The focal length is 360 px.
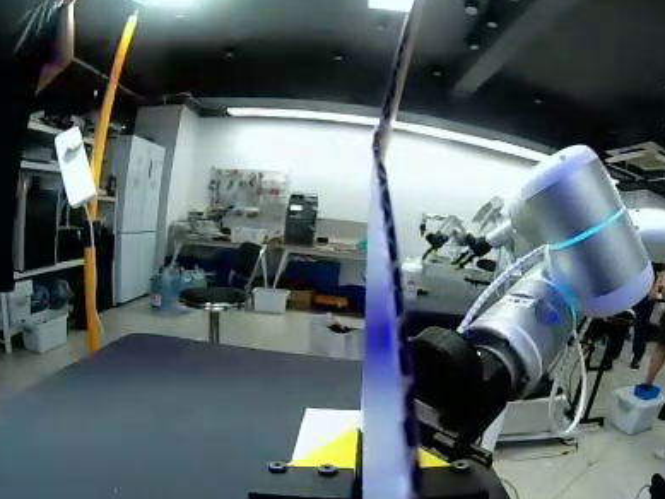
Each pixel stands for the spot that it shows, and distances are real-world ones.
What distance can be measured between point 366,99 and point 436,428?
16.086 ft

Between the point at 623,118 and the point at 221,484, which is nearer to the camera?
the point at 221,484

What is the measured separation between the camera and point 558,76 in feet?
11.009

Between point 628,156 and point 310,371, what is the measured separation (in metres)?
4.925

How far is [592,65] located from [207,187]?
5.123m

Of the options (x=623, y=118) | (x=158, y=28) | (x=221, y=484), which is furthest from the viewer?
(x=623, y=118)

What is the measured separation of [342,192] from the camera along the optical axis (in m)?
4.863

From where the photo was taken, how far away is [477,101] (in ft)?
14.847

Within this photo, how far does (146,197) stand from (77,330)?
193.4 centimetres

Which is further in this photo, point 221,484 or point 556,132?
point 556,132

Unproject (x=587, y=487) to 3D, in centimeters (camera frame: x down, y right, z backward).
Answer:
(108.0, 117.7, -108.8)

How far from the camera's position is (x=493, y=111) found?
14.854 ft

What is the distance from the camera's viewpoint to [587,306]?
0.315 meters

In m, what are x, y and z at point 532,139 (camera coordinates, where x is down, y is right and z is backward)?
(-1.707, 2.824, -4.513)

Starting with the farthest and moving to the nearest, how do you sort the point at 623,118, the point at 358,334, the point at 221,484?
the point at 623,118 → the point at 358,334 → the point at 221,484

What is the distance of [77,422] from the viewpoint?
341mm

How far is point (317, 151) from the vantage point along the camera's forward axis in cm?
490.9

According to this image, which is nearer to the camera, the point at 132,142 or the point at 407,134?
the point at 132,142

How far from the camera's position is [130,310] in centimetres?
346.3

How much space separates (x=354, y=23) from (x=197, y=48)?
81.70 inches

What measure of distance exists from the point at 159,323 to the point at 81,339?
83.2cm

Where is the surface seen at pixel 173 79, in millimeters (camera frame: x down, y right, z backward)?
(-2569, -2373, -4569)

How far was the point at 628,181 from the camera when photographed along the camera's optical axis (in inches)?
176.73
